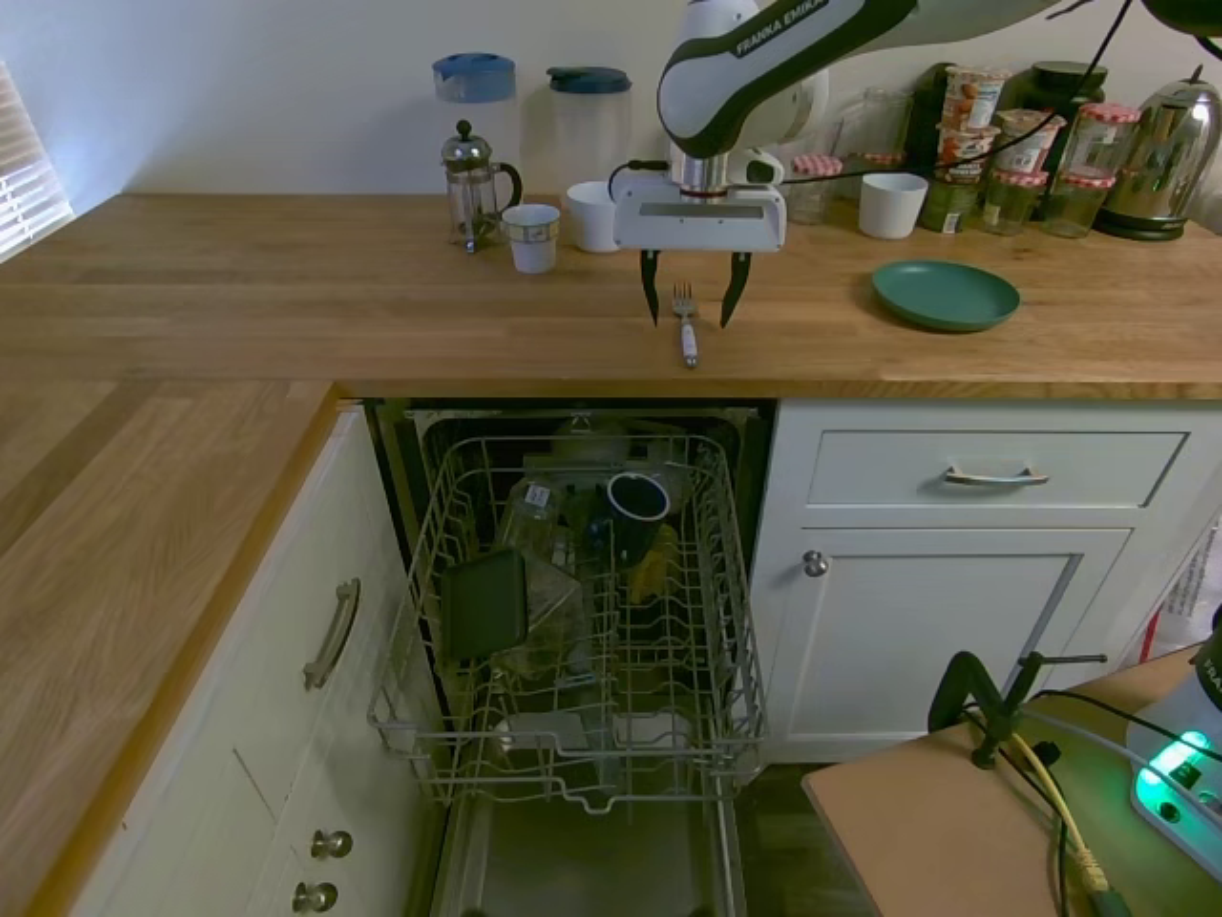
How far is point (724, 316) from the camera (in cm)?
93.1
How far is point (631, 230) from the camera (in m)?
0.869
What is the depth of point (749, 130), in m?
0.689
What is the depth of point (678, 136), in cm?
69.2
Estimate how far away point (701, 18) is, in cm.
74.1
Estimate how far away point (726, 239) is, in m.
0.873
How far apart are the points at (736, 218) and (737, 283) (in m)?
0.080
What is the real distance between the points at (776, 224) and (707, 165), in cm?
11.2
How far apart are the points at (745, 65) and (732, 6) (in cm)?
15.4
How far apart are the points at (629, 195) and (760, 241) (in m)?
0.162
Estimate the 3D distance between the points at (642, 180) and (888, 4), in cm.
35.0
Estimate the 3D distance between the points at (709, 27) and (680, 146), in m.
0.141
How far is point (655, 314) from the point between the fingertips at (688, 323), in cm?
4.6
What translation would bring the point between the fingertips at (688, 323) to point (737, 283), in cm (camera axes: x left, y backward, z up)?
-5.6, 4.0, 4.1
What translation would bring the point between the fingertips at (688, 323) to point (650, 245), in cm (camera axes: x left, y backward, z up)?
5.2, 7.0, 7.9
